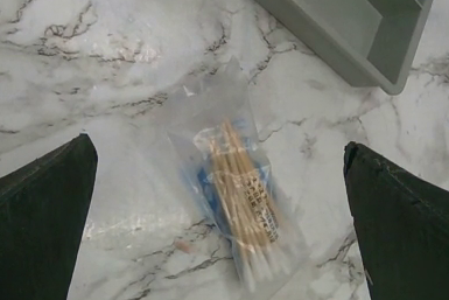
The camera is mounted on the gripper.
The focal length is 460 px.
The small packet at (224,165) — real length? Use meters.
0.131 meters.
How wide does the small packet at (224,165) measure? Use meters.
0.048 meters.
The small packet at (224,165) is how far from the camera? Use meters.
0.255 meters.
